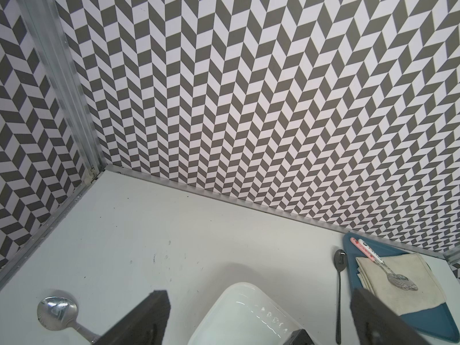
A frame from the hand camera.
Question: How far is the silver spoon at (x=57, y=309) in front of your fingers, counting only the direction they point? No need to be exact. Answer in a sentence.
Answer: Measured along the approach axis, the fingertips are short of the silver spoon at (x=57, y=309) by 5 in.

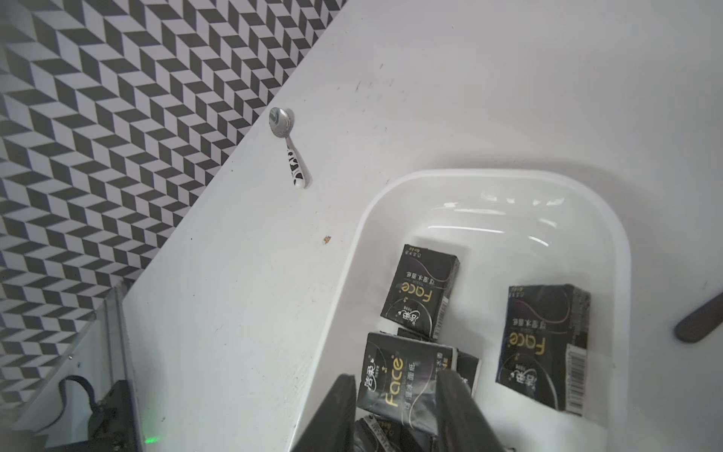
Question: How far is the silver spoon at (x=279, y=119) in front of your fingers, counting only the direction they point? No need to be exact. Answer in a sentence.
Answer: Measured along the approach axis, the fingertips are short of the silver spoon at (x=279, y=119) by 15 in.

